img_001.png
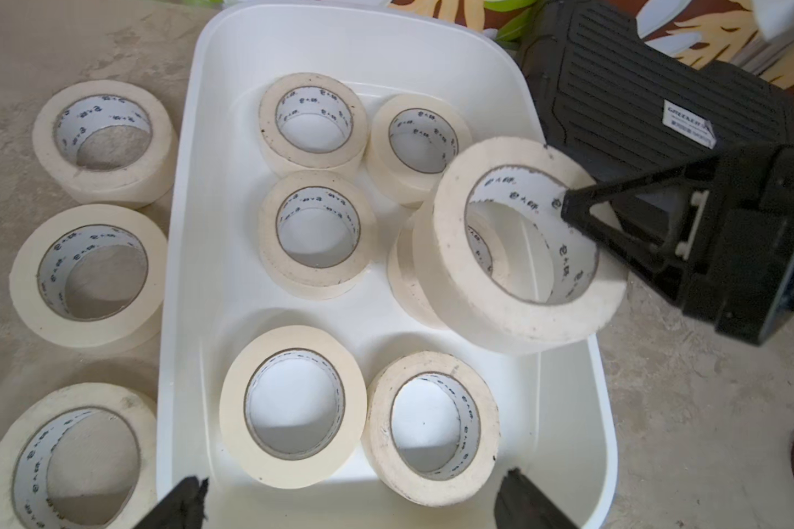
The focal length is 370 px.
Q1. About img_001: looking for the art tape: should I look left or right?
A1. Left

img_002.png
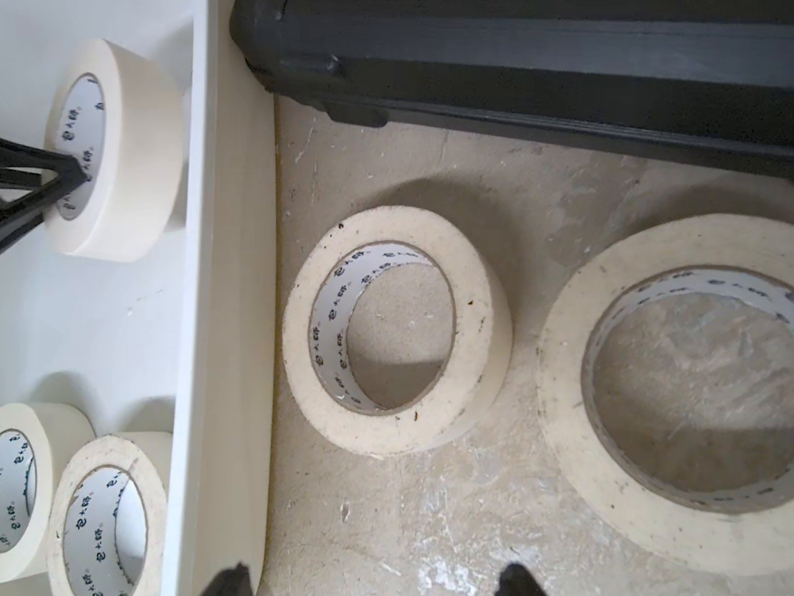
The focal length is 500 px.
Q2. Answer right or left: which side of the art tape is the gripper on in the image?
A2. Right

